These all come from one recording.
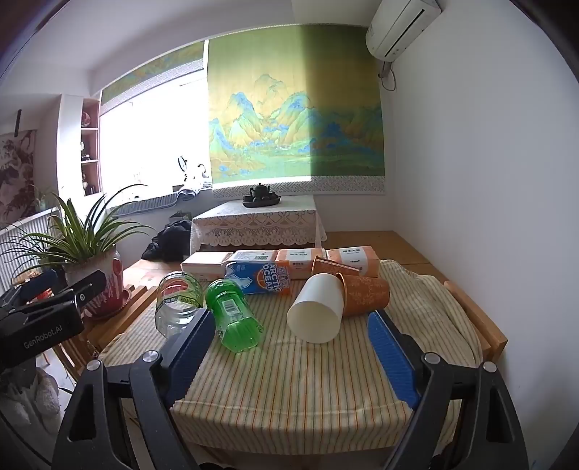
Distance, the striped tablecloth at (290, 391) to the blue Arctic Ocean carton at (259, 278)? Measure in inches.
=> Approx. 8.7 in.
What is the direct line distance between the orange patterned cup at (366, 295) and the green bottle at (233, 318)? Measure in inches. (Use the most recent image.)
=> Approx. 7.8 in.
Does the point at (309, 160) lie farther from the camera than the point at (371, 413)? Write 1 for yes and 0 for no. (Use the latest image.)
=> 1
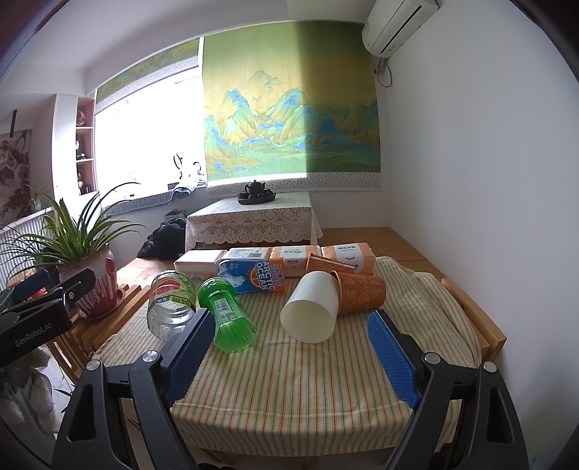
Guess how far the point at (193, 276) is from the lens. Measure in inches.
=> Approx. 18.9 in.
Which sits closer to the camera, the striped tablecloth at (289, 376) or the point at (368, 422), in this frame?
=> The point at (368, 422).
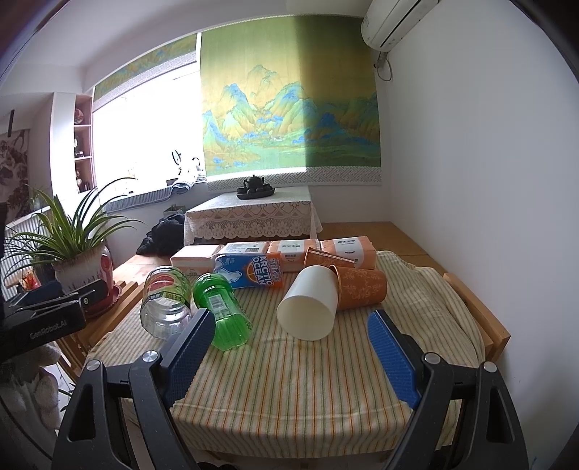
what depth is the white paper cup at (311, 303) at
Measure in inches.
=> Approx. 10.2 in.
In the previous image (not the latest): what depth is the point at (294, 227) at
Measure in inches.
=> Approx. 45.3 in.
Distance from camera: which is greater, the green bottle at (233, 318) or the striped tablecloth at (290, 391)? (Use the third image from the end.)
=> The green bottle.
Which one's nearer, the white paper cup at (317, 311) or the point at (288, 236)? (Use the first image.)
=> The white paper cup at (317, 311).
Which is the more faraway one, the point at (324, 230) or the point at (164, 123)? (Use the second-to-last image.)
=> The point at (164, 123).
